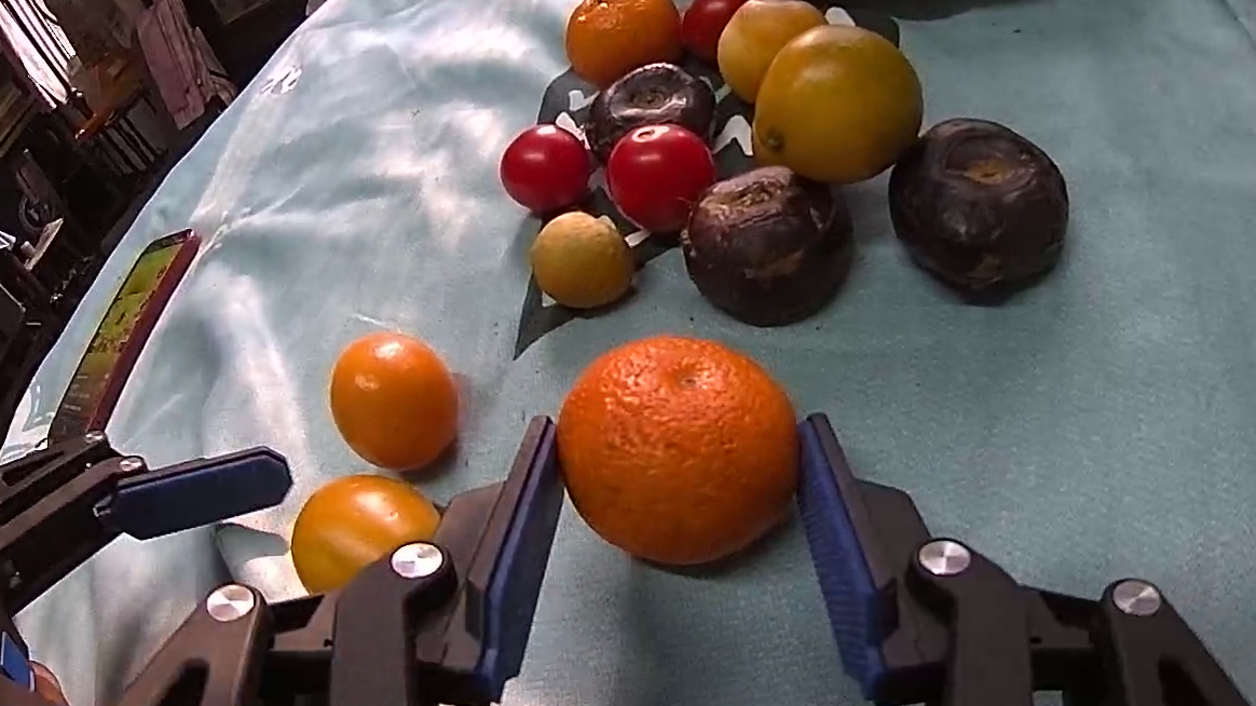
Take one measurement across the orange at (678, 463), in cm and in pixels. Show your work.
Real span ≈ 4.3 cm
Edge pixels: (678, 337), (678, 565)
Apparent span = 565 - 337 = 228 px
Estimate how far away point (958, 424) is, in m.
0.126
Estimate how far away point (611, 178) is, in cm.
18.7
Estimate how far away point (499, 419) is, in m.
0.166
